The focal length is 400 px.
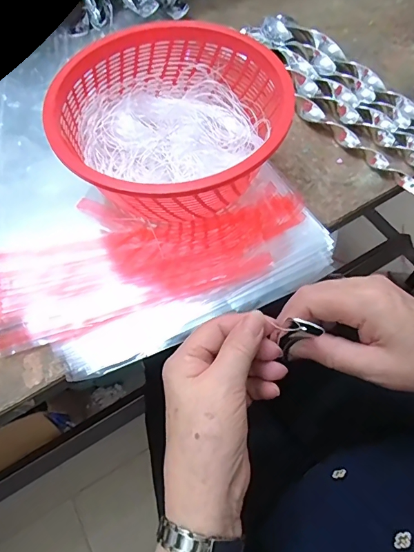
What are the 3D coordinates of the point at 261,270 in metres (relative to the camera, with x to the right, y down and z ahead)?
(0.043, -0.005, 0.320)

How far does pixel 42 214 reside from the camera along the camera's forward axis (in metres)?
0.36

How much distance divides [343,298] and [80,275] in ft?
0.65

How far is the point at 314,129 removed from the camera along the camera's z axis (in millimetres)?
397

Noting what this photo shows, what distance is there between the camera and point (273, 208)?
0.34m

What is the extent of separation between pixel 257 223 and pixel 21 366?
21.1 centimetres

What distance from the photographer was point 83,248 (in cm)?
33.3

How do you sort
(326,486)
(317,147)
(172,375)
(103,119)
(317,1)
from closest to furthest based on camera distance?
(172,375)
(326,486)
(103,119)
(317,147)
(317,1)

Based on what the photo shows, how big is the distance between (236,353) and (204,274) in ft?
0.29

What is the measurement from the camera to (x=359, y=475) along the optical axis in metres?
0.30

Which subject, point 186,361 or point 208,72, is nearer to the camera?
point 186,361

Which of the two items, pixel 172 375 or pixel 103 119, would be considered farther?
pixel 103 119

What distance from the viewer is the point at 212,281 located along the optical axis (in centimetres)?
32.0

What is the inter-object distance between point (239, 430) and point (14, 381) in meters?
0.17

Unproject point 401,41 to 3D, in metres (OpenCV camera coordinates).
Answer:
(0.219, -0.265, 0.455)

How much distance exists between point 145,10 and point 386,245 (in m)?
0.77

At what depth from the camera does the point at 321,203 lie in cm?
35.3

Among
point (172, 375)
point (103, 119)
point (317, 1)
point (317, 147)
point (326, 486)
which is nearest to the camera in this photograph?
point (172, 375)

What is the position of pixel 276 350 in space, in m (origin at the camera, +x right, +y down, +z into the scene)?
(0.049, 0.052, 0.283)

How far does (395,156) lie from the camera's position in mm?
371

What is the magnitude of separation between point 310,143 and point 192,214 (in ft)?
0.45

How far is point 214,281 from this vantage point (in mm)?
320
